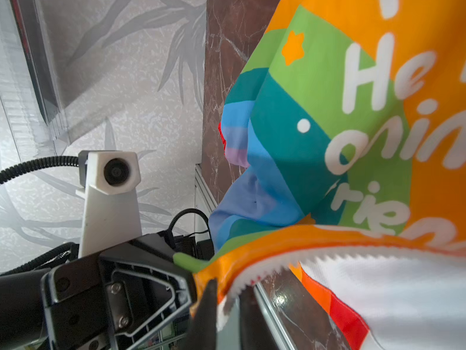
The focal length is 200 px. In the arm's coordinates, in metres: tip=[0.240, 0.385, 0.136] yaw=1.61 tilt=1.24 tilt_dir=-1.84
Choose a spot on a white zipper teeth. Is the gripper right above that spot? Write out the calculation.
White zipper teeth: pixel (271, 269)
Going straight down, the gripper lands at: (388, 241)
Offset right in the image ~ 0.013 m (measured in the arm's xy plane; from this camera angle, the point appears left of the landing spot)
Offset up in the image ~ 0.014 m (measured in the arm's xy plane; from this camera angle, the point appears below the landing spot)
Image right, in the arm's axes = (cos(yaw), sin(yaw)) = (cos(1.61), sin(1.61)) = (-0.039, 0.999)
Image up, in the arm's axes = (-sin(yaw), cos(yaw)) = (-0.999, -0.039)
Move = offset right * image right + offset up * image up = 0.013 * (-0.039, 0.999) + 0.014 * (-0.999, -0.039) = (-0.014, 0.012) m
Target = tip + move = (0.240, 0.385) + (-0.014, 0.012) = (0.226, 0.397) m
Distance to move = sqrt((-0.014)**2 + 0.012**2) = 0.018 m
Lined up (within 0.02 m)? 0.018 < 0.02, so yes
